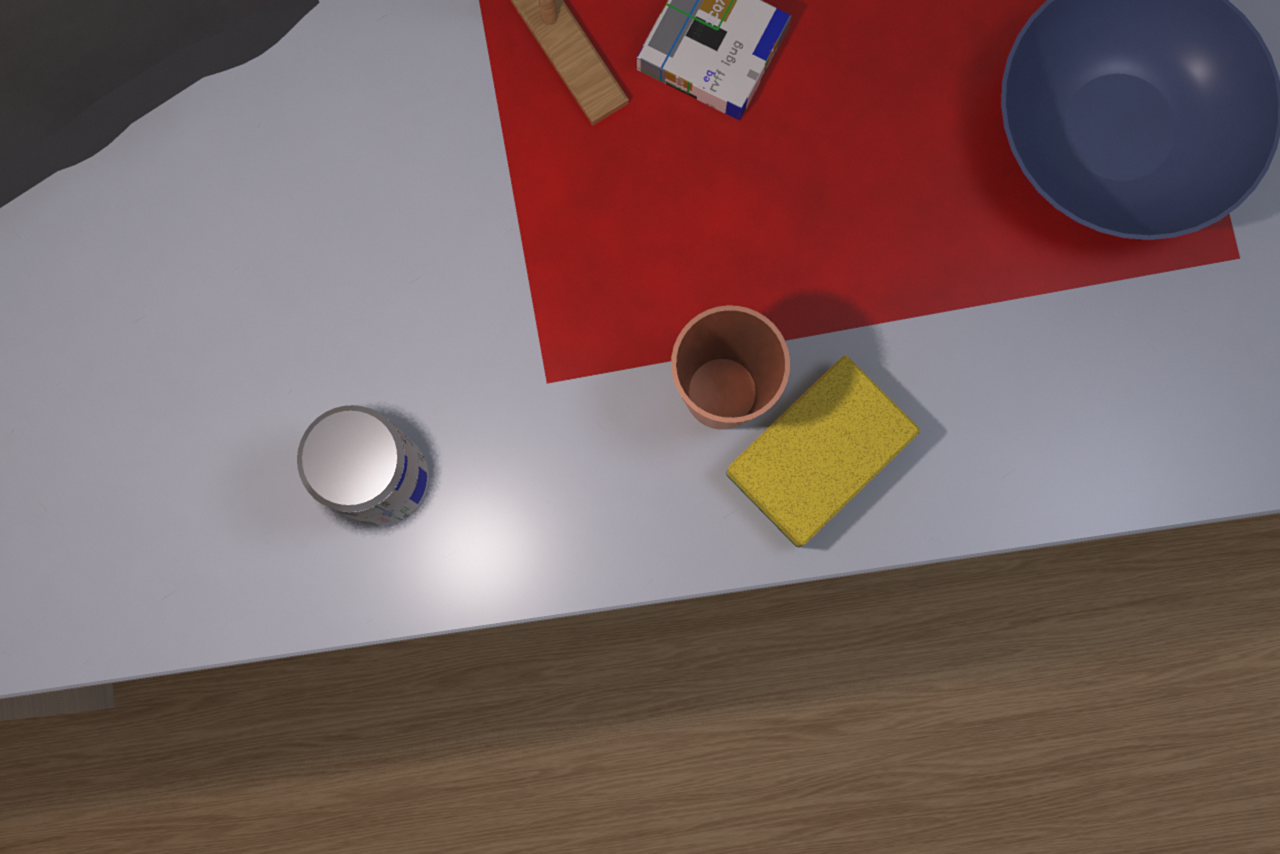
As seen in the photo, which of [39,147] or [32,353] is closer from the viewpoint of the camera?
[39,147]

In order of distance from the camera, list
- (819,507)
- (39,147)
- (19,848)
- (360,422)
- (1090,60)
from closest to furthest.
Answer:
(39,147) → (360,422) → (819,507) → (1090,60) → (19,848)

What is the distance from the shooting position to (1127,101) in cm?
115.4

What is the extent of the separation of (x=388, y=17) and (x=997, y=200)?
0.449 metres

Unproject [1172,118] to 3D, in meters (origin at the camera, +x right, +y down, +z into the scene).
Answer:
(0.373, -0.216, 1.152)

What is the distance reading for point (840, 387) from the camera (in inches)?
43.19

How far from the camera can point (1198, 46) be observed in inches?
44.86

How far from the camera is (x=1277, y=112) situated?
1.099 meters

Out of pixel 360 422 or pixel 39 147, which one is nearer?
pixel 39 147

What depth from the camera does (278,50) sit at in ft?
3.824

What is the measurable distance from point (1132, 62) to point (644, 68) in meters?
0.344

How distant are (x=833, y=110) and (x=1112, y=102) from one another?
0.642 feet

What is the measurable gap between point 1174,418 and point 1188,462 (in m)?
0.032

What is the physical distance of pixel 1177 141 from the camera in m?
1.149

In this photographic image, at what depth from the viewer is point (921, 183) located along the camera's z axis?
115.0 centimetres

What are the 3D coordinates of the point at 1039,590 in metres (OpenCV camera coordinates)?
(0.419, 0.171, 1.722)

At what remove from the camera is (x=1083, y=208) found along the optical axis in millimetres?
1125
